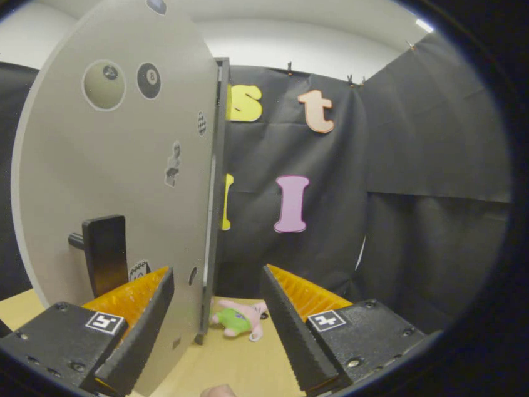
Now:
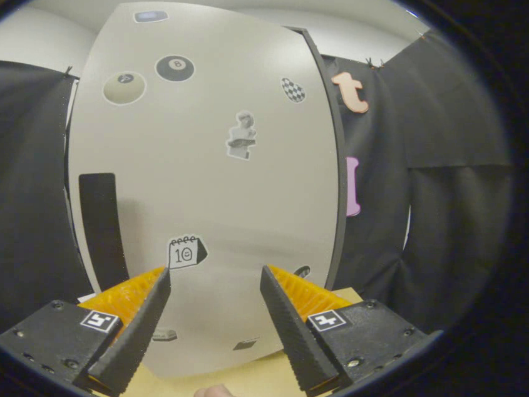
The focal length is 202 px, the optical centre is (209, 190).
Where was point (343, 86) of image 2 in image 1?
[309, 105]
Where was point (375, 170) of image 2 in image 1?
[329, 191]
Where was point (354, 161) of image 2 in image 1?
[304, 181]
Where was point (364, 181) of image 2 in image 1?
[313, 200]
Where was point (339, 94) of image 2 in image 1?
[302, 113]
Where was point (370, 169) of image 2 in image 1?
[322, 189]
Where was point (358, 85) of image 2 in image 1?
[327, 104]
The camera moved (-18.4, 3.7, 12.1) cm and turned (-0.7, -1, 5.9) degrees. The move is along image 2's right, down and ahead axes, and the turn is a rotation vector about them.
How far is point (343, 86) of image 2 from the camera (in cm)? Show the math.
In image 1: (309, 105)
Lens distortion: too large to triangulate
Estimated depth ≈ 64.8 cm
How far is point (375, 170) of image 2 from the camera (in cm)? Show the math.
In image 1: (329, 191)
Lens distortion: too large to triangulate
Estimated depth ≈ 65.0 cm
